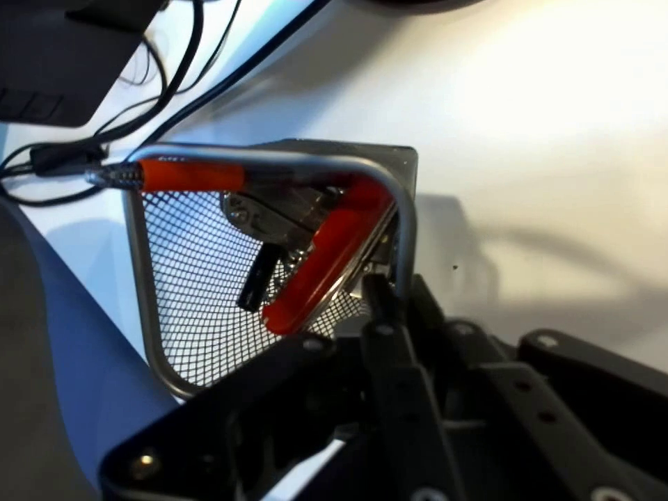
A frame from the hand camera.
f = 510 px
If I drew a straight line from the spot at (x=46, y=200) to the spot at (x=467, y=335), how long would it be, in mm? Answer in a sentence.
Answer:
distance from the spot at (x=46, y=200) to the spot at (x=467, y=335) is roughly 516mm
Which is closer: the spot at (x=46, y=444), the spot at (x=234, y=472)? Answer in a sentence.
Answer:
Weighing the spot at (x=46, y=444) against the spot at (x=234, y=472) for camera distance, the nearer is the spot at (x=234, y=472).
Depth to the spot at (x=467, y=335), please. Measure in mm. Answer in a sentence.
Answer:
The depth at the spot at (x=467, y=335) is 127mm.
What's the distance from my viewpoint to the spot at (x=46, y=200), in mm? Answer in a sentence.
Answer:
The range from the camera to the spot at (x=46, y=200) is 515mm.
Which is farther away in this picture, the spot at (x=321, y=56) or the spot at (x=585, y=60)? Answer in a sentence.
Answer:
Looking at the spot at (x=321, y=56) and the spot at (x=585, y=60), the one further back is the spot at (x=321, y=56).
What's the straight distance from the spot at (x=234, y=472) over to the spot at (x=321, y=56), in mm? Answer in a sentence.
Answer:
As the crow flies, the spot at (x=234, y=472) to the spot at (x=321, y=56) is 342mm.
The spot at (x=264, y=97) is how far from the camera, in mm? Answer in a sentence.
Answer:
The spot at (x=264, y=97) sits 398mm from the camera.
